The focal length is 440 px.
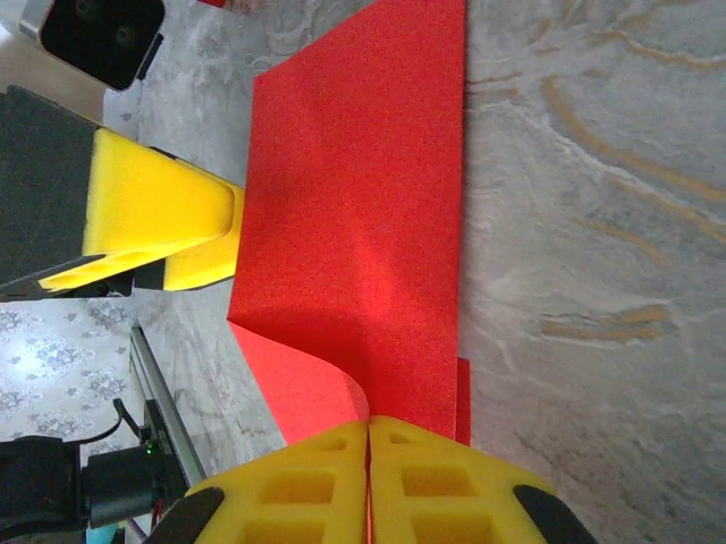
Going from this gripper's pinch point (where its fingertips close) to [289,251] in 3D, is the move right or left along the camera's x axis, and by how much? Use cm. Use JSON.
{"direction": "left", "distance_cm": 2.7}

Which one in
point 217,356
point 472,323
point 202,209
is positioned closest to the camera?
point 472,323

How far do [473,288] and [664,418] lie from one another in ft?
0.151

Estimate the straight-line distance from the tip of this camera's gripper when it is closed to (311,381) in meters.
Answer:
0.061

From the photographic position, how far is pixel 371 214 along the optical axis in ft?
0.425

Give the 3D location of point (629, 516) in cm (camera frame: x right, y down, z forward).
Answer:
(4.6, 4.3, 7.7)

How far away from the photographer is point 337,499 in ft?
0.202

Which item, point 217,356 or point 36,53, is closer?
point 36,53

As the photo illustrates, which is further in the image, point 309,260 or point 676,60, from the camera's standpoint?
point 309,260

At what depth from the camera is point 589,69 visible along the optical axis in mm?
82

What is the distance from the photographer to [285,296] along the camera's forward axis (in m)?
0.156

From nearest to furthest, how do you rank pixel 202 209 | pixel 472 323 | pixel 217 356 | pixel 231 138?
pixel 472 323 < pixel 202 209 < pixel 231 138 < pixel 217 356

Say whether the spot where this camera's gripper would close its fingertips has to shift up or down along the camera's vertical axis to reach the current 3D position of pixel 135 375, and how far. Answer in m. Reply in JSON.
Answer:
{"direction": "down", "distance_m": 0.112}

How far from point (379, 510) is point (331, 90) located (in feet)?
0.416

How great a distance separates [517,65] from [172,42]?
414 millimetres

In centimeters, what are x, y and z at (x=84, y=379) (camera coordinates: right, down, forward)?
(-41.8, 15.9, 65.5)

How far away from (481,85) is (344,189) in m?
0.052

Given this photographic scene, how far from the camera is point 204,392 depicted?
317mm

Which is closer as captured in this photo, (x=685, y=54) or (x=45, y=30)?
(x=685, y=54)

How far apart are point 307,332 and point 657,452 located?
10.2 cm

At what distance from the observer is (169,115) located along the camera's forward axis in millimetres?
421

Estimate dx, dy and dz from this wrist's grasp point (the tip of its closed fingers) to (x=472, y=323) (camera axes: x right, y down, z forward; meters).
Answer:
(0.025, -0.023, 0.013)

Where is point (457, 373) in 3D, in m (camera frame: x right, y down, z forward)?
(0.023, 0.025, 0.108)

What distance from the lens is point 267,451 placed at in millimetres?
218

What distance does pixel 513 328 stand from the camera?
0.318 ft

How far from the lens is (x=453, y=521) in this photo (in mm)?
59

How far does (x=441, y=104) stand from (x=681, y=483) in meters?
0.093
